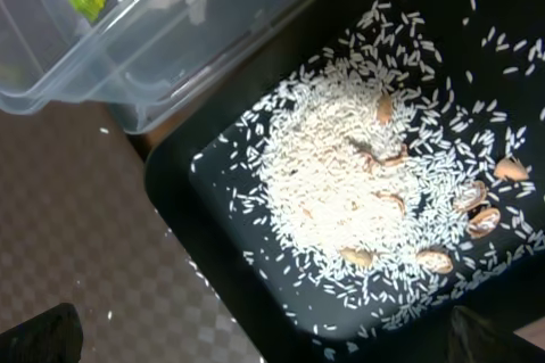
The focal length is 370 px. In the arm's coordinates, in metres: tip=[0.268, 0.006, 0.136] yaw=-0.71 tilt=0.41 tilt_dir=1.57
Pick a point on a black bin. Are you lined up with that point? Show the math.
Black bin: pixel (535, 104)
Going straight down, the gripper lands at: (321, 232)
Offset right in the image ≈ 0.110 m
Offset up in the image ≈ 0.075 m
Image right, in the arm's axes = (cos(yaw), sin(yaw)) = (cos(-0.71), sin(-0.71)) = (0.758, -0.652)
Image up, in the arm's axes = (-sin(yaw), cos(yaw)) = (0.652, 0.758)
Move = offset right × image right + offset up × image up = 0.110 × (0.758, -0.652) + 0.075 × (0.652, 0.758) = (0.132, -0.015) m
New position = tip + move = (0.268, 0.006) + (0.132, -0.015) = (0.400, -0.009) m
Length of the move = √(0.132² + (-0.015)²) = 0.133 m
Lined up (within 0.02 m)? 0.133 ≥ 0.02, so no
